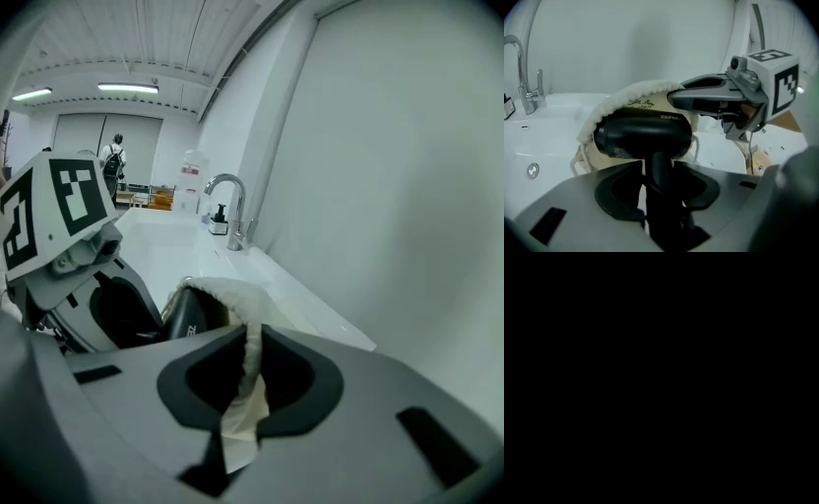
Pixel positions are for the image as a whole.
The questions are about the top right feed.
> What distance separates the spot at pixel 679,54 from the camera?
16.3 inches.
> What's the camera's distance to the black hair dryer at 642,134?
3.8 inches.
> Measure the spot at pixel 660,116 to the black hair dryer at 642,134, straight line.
1.4 inches.
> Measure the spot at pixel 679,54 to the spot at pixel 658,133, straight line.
23.0 inches.
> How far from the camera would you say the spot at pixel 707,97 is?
3.6 inches.
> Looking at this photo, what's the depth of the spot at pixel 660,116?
4.1 inches.
